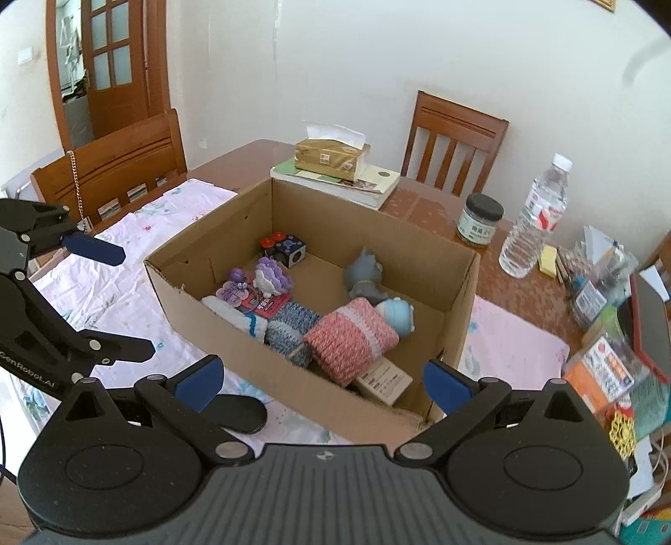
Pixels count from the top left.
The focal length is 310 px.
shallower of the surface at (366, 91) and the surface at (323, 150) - the surface at (323, 150)
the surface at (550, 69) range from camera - 0.712 meters
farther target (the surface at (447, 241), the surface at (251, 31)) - the surface at (251, 31)
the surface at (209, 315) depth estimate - 0.234 meters
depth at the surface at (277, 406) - 0.288 meters
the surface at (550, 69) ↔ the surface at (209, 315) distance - 1.344 meters
